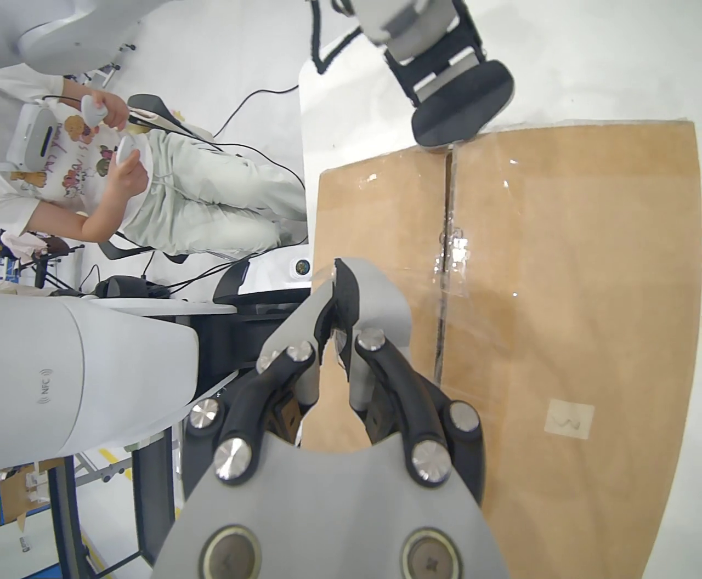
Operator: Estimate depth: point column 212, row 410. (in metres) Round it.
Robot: Somewhere near 0.07 m.
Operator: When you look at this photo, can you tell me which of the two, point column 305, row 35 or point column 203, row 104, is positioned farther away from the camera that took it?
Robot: The more distant is point column 203, row 104.
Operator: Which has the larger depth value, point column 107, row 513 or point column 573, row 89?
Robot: Point column 107, row 513 is farther.
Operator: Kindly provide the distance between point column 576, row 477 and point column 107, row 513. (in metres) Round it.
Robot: That's roughly 3.56 m.
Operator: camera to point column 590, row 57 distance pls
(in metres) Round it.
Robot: 0.24 m, roughly.
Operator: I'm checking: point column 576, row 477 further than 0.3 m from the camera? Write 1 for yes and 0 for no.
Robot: 0
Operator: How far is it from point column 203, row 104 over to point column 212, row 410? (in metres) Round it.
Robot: They're about 2.27 m apart.
